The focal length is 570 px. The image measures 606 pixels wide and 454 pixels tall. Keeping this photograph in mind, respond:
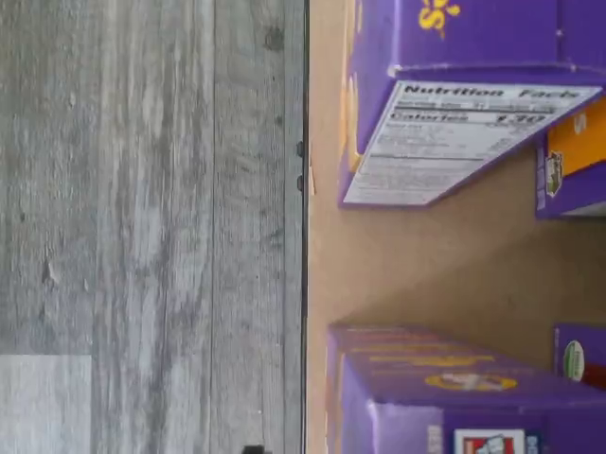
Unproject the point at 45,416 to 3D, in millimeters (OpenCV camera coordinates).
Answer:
(-168, 113, 363)

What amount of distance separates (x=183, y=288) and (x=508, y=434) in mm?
292

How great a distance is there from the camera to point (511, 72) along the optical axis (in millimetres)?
110

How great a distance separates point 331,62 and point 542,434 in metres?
0.250

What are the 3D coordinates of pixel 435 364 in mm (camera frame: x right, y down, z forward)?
(33, 34, 152)

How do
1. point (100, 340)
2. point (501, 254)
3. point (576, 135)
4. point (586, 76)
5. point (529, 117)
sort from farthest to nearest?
1. point (100, 340)
2. point (501, 254)
3. point (576, 135)
4. point (529, 117)
5. point (586, 76)

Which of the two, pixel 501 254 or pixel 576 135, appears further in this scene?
pixel 501 254

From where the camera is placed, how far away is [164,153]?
1.238 feet

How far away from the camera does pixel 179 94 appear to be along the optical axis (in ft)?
1.248

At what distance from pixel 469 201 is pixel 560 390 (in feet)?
0.655

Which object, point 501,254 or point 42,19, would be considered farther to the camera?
point 42,19

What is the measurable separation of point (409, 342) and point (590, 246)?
0.149 meters

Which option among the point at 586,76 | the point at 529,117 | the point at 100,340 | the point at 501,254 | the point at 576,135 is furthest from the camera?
the point at 100,340

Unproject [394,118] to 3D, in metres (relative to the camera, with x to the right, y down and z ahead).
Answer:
(0.020, -0.029, 0.139)

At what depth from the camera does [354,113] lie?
0.187 m

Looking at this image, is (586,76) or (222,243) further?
(222,243)

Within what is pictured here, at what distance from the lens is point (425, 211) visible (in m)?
0.307

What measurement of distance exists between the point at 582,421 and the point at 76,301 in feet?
1.087

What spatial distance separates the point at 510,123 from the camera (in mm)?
140

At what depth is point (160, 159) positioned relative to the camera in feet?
1.237

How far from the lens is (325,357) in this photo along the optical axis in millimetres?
299

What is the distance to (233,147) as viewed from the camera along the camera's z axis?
1.240 feet

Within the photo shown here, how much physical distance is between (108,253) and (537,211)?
0.261m
